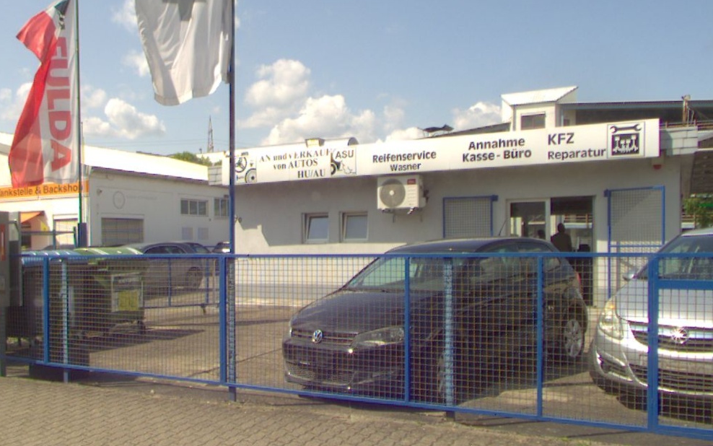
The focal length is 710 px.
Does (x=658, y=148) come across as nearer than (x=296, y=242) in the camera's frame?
Yes

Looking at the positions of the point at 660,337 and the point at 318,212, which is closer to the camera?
the point at 660,337

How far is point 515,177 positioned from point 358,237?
3600 millimetres

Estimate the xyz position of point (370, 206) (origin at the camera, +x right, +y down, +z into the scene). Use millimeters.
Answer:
(271, -339, 15806)

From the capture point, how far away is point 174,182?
3400cm

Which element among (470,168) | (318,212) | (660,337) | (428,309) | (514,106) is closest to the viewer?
(660,337)

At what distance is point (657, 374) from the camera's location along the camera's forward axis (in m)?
5.75

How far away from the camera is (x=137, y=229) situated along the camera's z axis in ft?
104

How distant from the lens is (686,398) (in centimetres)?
555

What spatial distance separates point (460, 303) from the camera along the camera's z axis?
5413 millimetres

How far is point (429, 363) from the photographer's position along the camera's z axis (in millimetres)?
5663

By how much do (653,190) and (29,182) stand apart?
443 inches

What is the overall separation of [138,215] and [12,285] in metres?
25.1

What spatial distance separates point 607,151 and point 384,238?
4709 mm

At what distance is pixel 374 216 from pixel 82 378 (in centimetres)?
906

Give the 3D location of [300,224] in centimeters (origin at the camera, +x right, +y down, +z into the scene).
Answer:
(-133, 2, 1650)

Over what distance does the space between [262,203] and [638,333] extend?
1202 cm

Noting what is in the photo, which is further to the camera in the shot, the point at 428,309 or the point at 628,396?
the point at 628,396

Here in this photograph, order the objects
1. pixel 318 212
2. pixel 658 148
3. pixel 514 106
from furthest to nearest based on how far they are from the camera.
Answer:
pixel 514 106 > pixel 318 212 > pixel 658 148

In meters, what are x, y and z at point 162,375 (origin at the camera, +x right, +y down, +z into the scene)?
(-2.15, 1.62, 7.55)

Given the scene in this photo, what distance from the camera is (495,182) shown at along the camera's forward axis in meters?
14.8

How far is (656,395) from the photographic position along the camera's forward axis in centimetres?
562

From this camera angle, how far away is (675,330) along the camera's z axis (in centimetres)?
512
